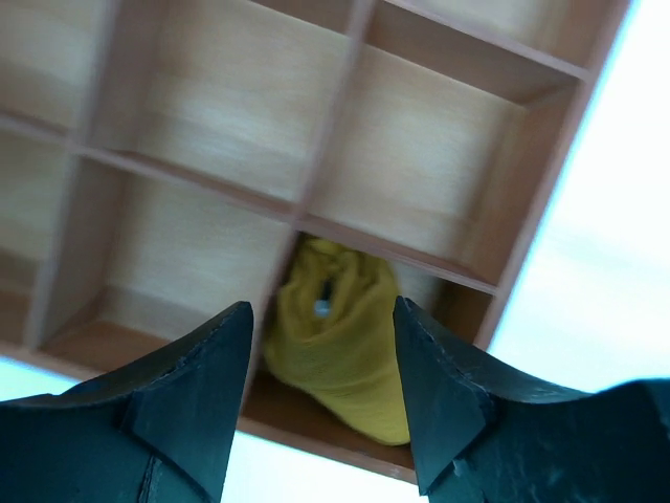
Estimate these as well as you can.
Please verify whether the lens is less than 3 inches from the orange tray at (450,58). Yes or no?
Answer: no
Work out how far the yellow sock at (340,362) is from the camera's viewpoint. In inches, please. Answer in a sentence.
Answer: I'd say 6.4 inches.
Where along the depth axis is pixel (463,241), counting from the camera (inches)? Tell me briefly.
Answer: Around 8.1 inches.
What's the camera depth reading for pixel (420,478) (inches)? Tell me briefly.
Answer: Roughly 4.2 inches from the viewpoint.
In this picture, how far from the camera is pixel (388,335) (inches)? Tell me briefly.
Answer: Depth: 6.4 inches.
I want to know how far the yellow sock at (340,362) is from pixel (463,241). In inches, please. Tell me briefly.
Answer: ~3.5 inches
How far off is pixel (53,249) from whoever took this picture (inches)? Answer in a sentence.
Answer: That's 6.2 inches.
